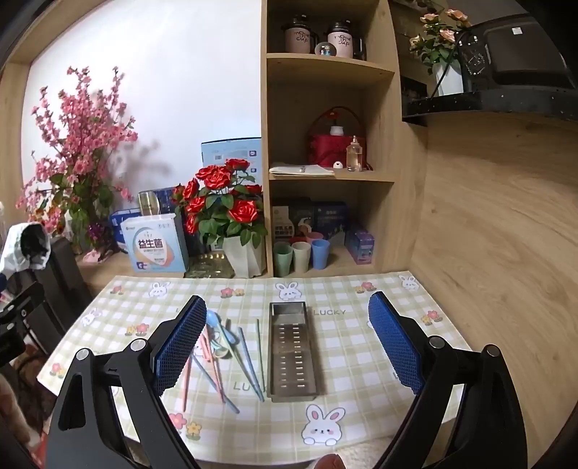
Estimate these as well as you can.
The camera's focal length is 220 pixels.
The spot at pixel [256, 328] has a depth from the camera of 0.546 m.
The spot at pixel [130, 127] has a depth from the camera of 0.731 m.
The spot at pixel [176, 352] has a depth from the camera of 0.075 m.
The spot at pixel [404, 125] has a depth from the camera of 0.575 m.
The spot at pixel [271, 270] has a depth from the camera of 0.757 m.
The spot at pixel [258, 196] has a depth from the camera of 0.752 m.
